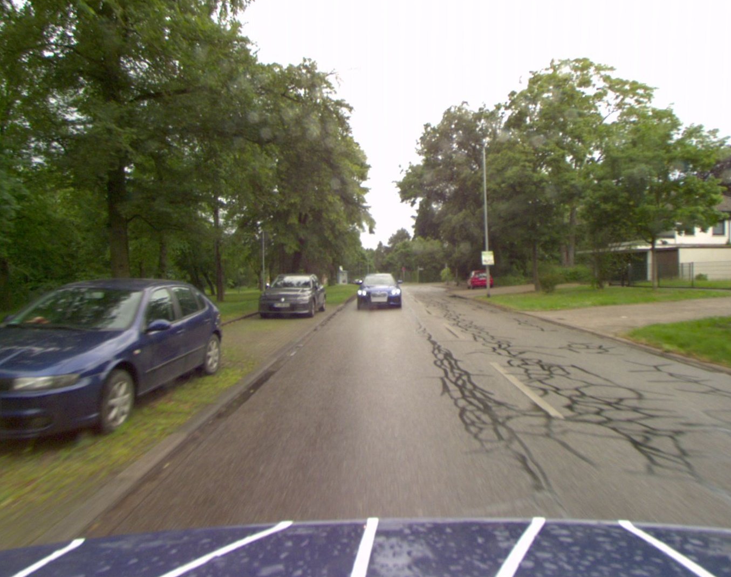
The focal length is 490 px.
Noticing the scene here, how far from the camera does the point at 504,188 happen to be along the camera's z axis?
1079 inches

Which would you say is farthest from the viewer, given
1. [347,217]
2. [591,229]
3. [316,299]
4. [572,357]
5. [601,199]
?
[347,217]

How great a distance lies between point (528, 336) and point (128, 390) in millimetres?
9517

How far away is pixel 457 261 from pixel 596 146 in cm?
3379

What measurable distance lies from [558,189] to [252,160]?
15776 mm

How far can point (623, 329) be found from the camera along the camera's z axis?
41.6 ft

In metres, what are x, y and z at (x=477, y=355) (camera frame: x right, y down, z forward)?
(2.12, 1.25, 9.24)

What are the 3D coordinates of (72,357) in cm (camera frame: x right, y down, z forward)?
(-276, 65, 471)

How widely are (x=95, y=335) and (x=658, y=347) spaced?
986 centimetres

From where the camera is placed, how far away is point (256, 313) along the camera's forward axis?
17.9 metres

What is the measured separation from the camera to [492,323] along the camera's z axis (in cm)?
1487

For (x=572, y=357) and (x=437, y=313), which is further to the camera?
(x=437, y=313)

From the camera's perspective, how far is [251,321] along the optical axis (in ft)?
52.8

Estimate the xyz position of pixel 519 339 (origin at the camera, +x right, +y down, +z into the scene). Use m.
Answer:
(3.64, 1.20, 11.55)

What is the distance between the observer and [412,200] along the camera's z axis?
146ft

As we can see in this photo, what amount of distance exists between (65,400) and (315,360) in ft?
17.5

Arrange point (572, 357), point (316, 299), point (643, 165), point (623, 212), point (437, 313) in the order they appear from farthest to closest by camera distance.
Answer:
point (623, 212)
point (643, 165)
point (437, 313)
point (316, 299)
point (572, 357)

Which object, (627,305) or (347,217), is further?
(347,217)

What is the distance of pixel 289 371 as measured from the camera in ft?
27.3

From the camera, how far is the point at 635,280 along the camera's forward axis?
94.8 ft

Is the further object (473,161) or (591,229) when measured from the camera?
(473,161)

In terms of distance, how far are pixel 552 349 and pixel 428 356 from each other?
2.83 metres

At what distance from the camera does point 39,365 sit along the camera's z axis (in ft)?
14.8
